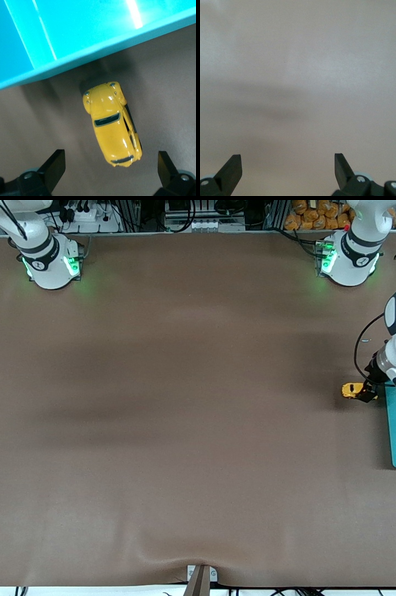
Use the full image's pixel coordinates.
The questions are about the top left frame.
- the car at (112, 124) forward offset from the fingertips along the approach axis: 8 mm
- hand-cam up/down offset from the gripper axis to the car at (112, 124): 36 mm up
